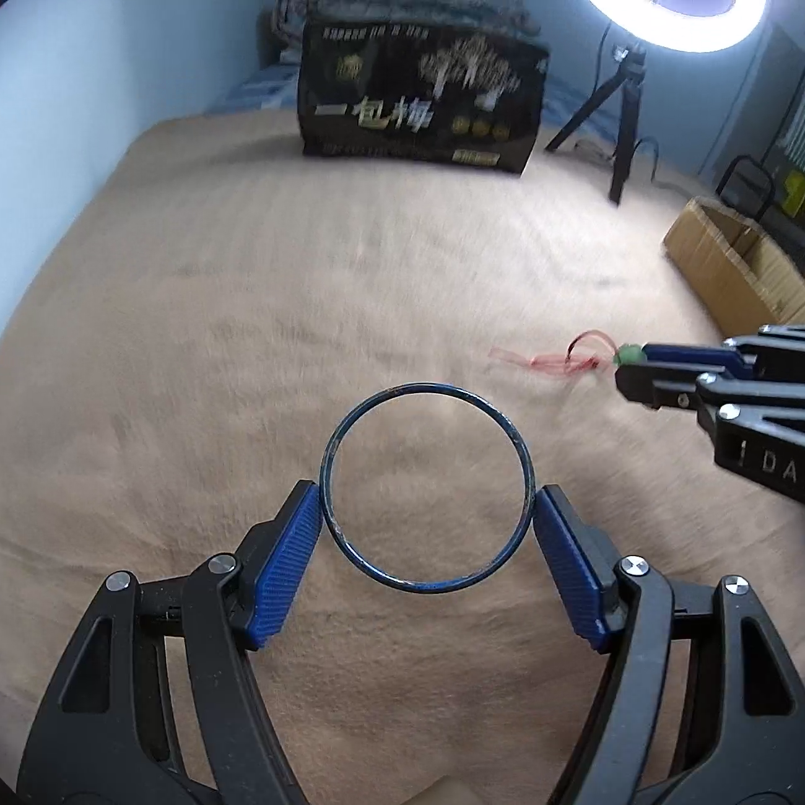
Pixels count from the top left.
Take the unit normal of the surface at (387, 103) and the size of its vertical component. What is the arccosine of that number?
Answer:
73 degrees
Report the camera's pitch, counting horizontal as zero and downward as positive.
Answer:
60 degrees
